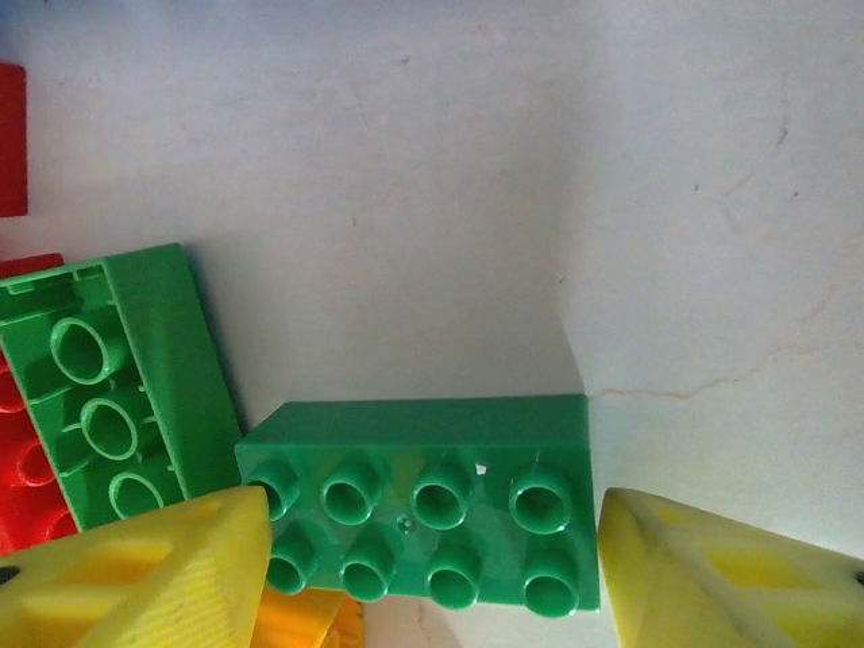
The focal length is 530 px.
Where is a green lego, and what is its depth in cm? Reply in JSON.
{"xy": [456, 502], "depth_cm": 9.0}
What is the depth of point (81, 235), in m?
0.116
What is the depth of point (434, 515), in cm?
9.0
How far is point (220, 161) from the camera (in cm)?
10.3
